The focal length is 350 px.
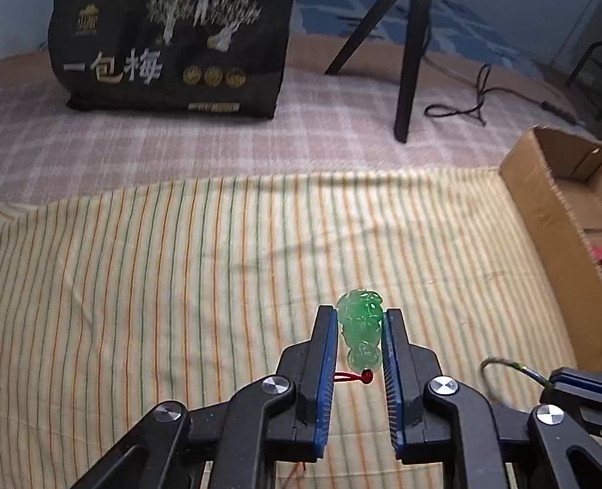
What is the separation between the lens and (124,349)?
0.186 metres

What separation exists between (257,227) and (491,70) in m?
0.502

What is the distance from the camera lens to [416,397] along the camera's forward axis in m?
0.076

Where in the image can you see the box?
(583, 223)

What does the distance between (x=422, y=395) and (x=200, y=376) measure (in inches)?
5.70

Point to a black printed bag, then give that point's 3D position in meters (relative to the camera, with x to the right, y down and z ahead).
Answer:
(174, 47), at (-0.114, -0.162, 0.250)

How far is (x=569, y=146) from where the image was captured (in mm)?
289

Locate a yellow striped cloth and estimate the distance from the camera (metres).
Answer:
(128,280), 0.208 metres

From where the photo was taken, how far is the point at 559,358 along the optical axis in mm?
209

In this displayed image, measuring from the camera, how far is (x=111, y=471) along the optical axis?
5.5cm

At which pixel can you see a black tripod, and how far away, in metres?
[412, 41], 0.274 metres

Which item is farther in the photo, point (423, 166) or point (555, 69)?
point (555, 69)

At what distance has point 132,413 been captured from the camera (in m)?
0.166

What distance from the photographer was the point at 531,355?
0.209 meters

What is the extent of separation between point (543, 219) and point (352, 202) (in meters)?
0.167

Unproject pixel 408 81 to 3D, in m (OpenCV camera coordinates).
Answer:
(0.099, -0.158, 0.299)

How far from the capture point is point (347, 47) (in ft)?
1.117

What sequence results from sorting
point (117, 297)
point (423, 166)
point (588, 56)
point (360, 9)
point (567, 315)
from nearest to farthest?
1. point (117, 297)
2. point (567, 315)
3. point (423, 166)
4. point (360, 9)
5. point (588, 56)

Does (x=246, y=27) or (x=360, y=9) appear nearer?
(x=246, y=27)

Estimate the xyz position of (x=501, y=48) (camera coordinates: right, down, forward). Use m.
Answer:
(0.445, -0.455, 0.614)

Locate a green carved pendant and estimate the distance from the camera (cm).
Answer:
(362, 326), 12.0 cm

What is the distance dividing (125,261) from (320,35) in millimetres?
391

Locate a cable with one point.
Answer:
(480,91)
